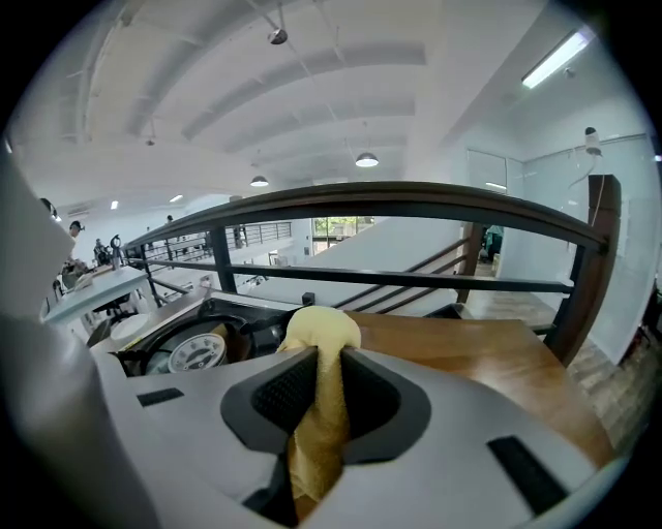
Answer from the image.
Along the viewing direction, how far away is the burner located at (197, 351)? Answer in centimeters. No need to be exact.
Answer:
around 13 cm
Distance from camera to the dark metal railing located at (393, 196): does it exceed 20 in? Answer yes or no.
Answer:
no
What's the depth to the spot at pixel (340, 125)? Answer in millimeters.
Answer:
around 3243 mm
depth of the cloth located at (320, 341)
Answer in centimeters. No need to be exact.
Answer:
around 11 cm
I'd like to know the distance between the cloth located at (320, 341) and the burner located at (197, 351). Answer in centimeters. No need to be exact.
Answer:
around 14 cm
